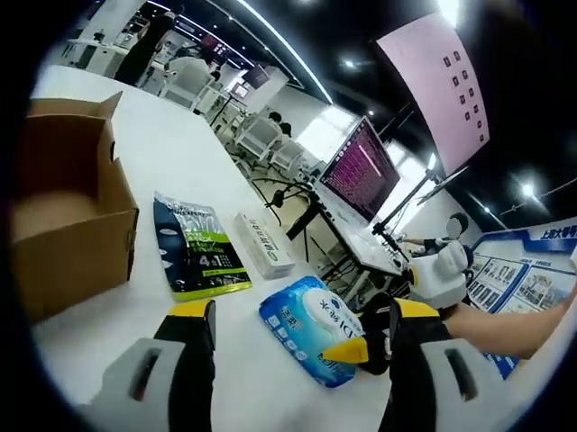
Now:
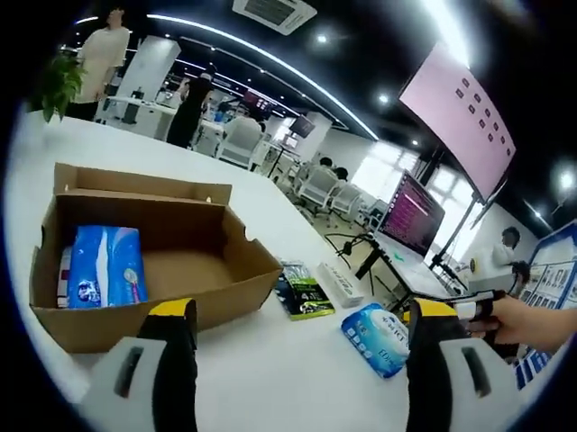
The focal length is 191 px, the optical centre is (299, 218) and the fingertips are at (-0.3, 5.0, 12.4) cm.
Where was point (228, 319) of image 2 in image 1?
[85, 295]
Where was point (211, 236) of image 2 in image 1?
[87, 166]
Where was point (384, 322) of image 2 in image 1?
[324, 310]
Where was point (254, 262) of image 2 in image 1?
[111, 196]
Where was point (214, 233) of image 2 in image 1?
[90, 164]
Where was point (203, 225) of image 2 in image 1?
[76, 150]
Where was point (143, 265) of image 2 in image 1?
out of view
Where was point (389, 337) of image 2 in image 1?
[333, 332]
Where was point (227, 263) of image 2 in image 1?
[98, 205]
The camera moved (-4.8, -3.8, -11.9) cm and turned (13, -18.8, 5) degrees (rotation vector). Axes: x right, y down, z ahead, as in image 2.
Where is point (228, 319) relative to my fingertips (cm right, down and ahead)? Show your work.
Match in image 1: (85, 295)
Lens distortion: too large to triangulate
Depth by eye ≈ 21.0 cm
Right of the camera ≈ -9.3 cm
Down from the camera ≈ 13.0 cm
Offset = (right, down, depth) - fingertips = (-9.3, 13.0, 21.0) - (-0.3, 5.0, 12.4) = (-9.0, 8.0, 8.6) cm
Between the fingers? no
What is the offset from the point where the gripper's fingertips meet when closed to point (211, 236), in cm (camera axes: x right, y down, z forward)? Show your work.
Match in image 1: (87, 166)
Lens distortion: too large to triangulate
Depth by eye ≈ 30.7 cm
Right of the camera ≈ -15.5 cm
Down from the camera ≈ 3.0 cm
Offset = (right, down, depth) - fingertips = (-15.5, 3.0, 30.7) - (-0.3, 5.0, 12.4) = (-15.2, -2.0, 18.3) cm
Between the fingers? no
